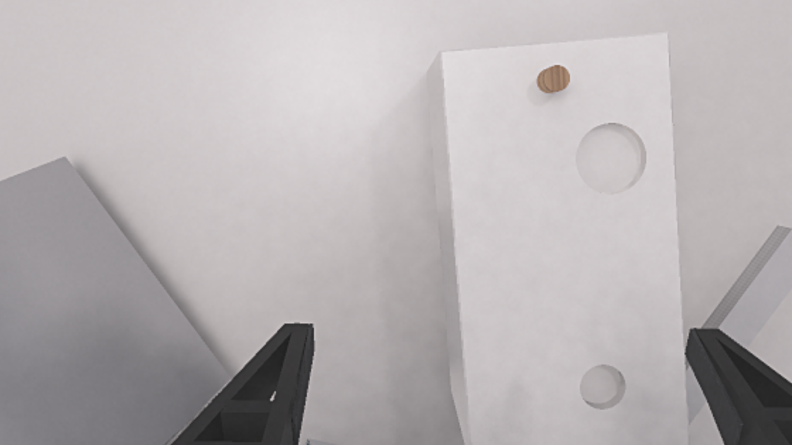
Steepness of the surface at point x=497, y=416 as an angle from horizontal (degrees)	0
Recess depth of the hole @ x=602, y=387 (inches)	0.2
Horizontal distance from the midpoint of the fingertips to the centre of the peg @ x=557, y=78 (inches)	2.0
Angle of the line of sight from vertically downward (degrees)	6
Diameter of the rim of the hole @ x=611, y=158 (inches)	0.7
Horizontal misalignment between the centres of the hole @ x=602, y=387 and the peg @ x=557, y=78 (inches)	3.1
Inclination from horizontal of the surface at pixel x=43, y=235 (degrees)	64
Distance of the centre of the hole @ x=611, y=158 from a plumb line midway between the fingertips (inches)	1.8
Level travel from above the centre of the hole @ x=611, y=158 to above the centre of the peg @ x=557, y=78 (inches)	1.0
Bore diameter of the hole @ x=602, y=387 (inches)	0.5
